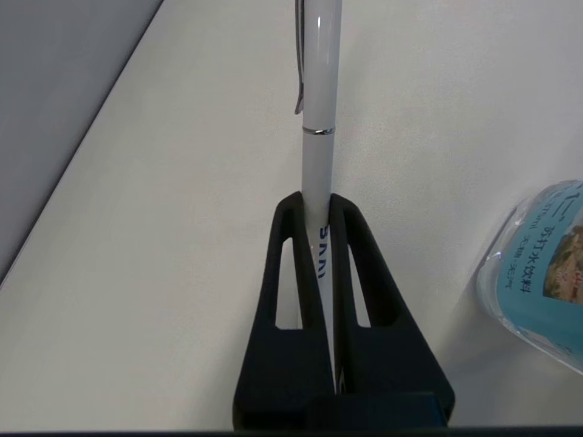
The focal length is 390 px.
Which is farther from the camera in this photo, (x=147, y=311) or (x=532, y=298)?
(x=147, y=311)

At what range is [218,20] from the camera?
18.3 centimetres

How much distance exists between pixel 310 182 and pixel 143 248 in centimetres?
9.7

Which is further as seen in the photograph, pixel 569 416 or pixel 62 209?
pixel 62 209

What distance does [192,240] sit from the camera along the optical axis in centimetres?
17.3

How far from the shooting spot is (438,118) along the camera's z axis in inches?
6.46

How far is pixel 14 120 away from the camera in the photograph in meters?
0.149

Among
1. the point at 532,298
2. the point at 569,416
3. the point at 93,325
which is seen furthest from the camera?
the point at 93,325

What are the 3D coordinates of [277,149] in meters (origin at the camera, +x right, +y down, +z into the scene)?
(-0.006, -0.030, 0.172)

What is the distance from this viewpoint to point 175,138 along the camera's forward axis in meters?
0.179

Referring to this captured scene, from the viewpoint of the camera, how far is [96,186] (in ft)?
0.599

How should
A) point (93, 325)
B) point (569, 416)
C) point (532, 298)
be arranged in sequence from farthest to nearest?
1. point (93, 325)
2. point (569, 416)
3. point (532, 298)

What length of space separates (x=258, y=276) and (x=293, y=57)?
0.098 metres

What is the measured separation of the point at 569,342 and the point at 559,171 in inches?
3.09

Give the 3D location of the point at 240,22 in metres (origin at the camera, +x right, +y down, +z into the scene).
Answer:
(-0.023, -0.090, 0.181)

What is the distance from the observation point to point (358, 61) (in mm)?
172

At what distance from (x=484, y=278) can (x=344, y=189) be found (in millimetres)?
66

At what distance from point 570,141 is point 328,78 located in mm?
113

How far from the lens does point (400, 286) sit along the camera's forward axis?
15.9 centimetres

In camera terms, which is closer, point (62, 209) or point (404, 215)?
point (404, 215)

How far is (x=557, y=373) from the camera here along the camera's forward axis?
14.7 cm

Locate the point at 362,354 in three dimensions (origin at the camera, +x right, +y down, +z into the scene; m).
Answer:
(0.014, 0.027, 0.077)

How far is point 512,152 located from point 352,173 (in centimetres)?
6.5
